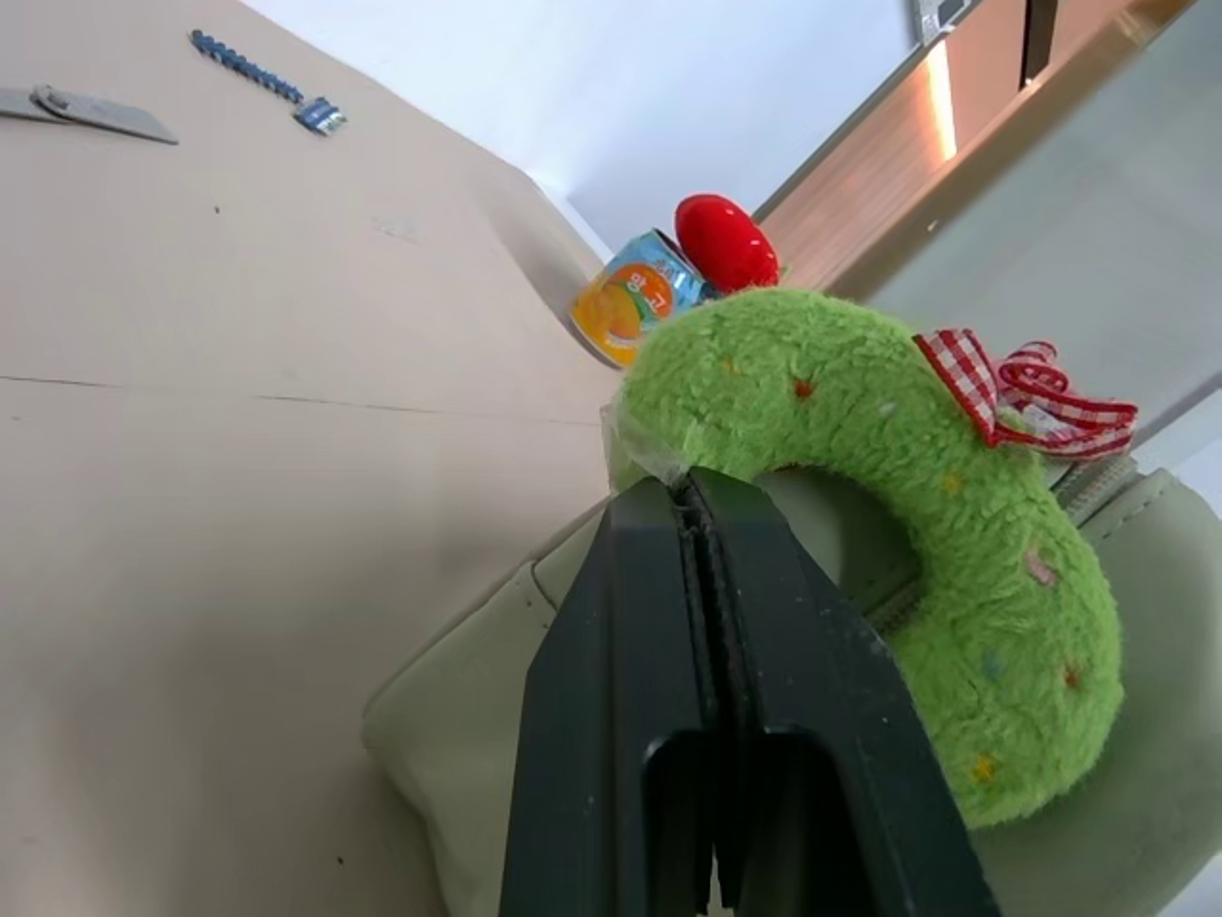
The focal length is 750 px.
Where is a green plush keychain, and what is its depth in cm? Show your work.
Position in the image: (770, 381)
Endpoints: (714, 307), (1099, 752)
Apparent span = sqrt((1099 - 714)**2 + (752 - 307)**2) = 588 px
True span ~ 7.4 cm
Distance from the camera = focal length * true span / apparent span = 750 * 7.4 / 588 = 9.4 cm
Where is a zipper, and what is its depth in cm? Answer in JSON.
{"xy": [1089, 486], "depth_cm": 11.1}
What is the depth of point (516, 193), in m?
0.708
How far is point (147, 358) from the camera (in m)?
0.204
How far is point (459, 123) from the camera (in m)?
0.704
